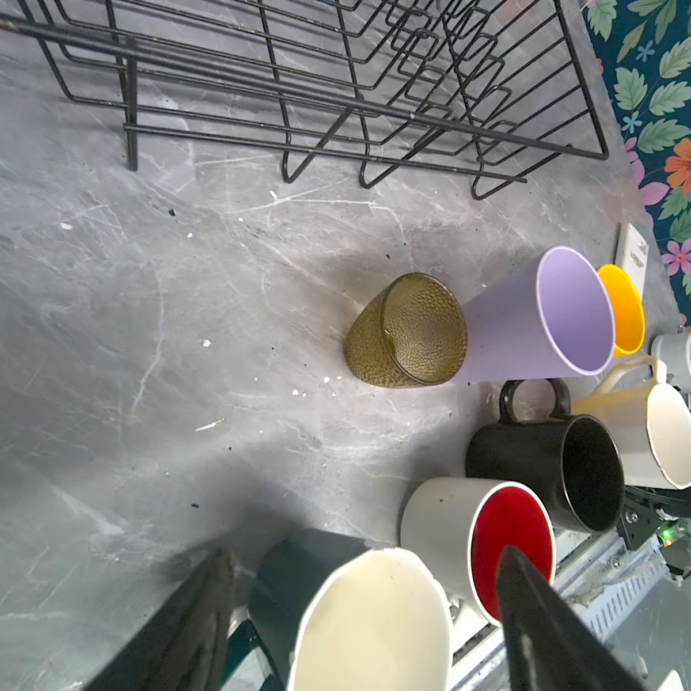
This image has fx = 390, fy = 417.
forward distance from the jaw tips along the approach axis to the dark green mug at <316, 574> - 2.1 inches
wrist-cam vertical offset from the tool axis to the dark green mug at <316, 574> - down by 3.0 inches
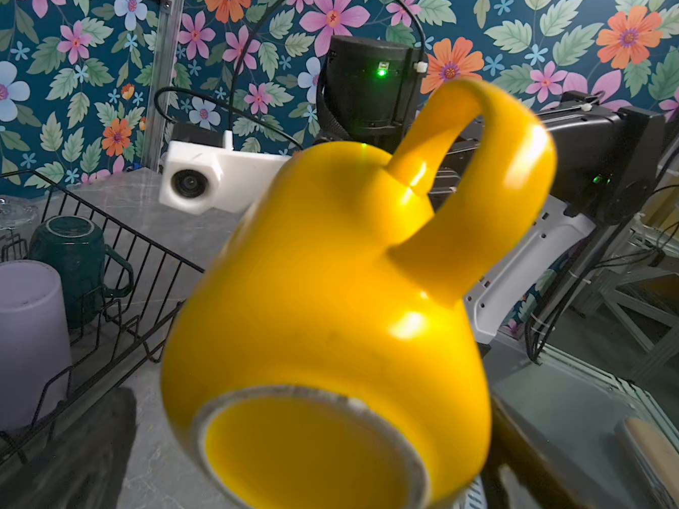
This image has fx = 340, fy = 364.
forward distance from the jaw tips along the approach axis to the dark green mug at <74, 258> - 10.2 inches
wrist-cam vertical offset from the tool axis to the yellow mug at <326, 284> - up by 1.9 inches
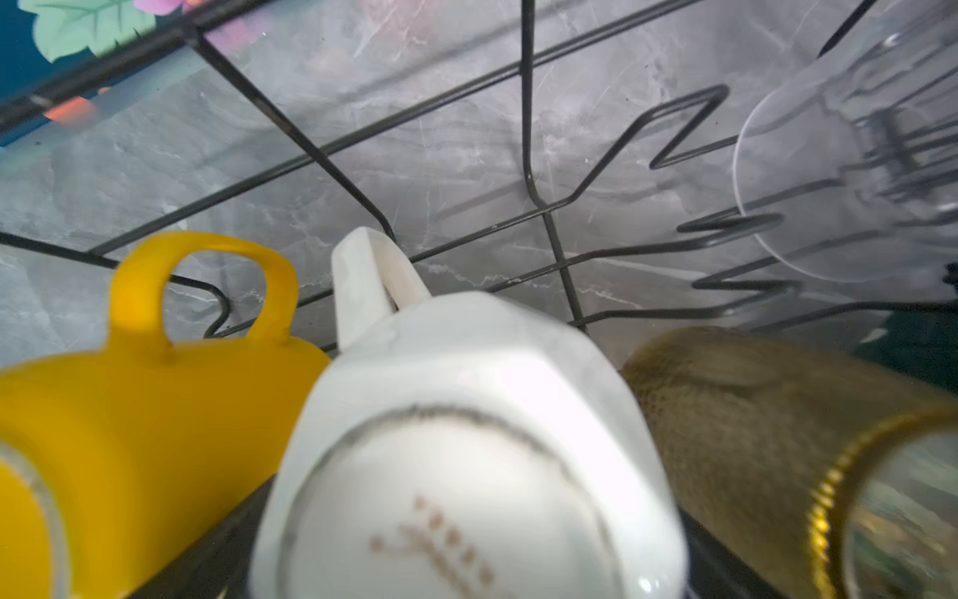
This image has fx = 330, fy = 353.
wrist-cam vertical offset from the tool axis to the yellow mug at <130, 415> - up by 1.3 inches
